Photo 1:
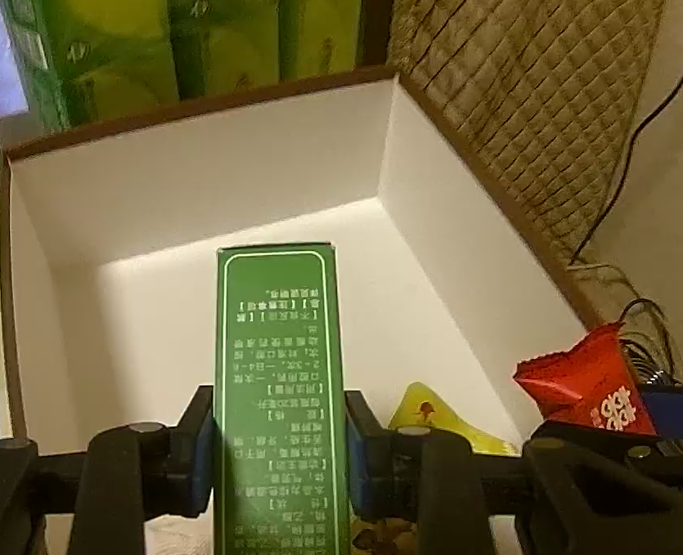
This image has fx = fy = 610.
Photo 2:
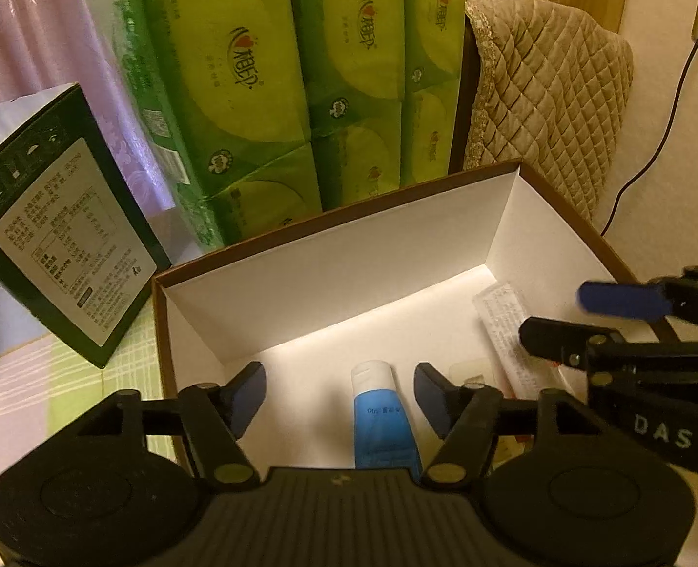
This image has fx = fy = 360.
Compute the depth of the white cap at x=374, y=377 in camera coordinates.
240 millimeters, roughly.
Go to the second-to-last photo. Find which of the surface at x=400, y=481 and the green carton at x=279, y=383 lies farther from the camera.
It would be the green carton at x=279, y=383.
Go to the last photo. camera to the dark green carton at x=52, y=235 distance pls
Somewhere near 186 millimeters.
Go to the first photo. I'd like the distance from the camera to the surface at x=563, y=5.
That's 585 millimeters.
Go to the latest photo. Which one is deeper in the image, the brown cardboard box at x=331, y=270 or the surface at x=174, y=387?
That would be the brown cardboard box at x=331, y=270.
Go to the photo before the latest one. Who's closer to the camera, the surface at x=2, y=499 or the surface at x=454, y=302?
That would be the surface at x=2, y=499.
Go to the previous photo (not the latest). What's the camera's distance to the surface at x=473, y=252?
Approximately 345 millimeters.
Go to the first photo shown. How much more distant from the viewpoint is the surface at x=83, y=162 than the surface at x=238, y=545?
The surface at x=83, y=162 sits 202 millimeters further back.
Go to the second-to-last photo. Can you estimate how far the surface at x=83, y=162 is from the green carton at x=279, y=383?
It's about 245 millimeters.
